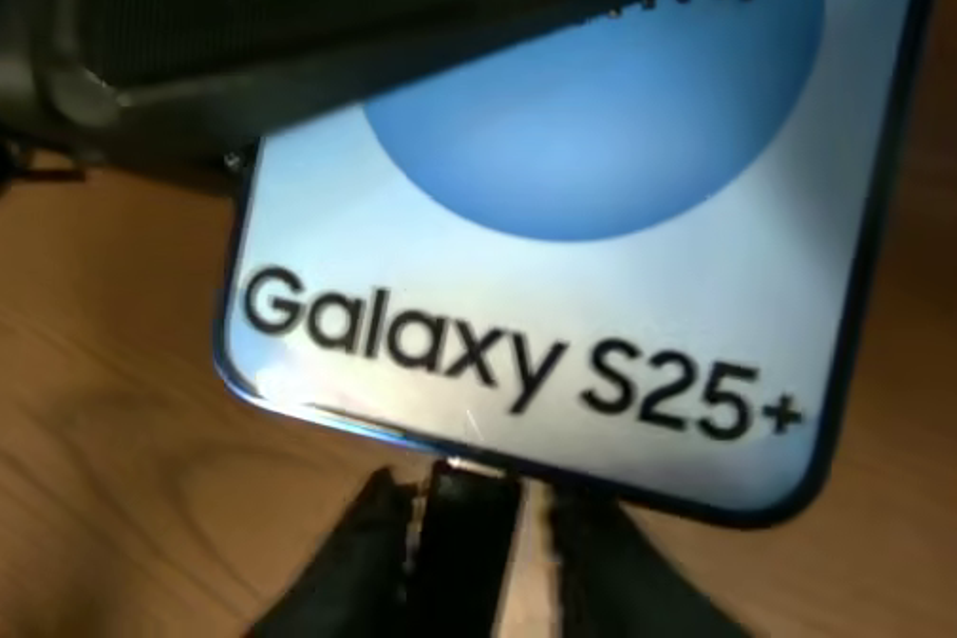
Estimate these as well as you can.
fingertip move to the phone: Right: 0.011 m / up: 0.047 m / back: 0.007 m
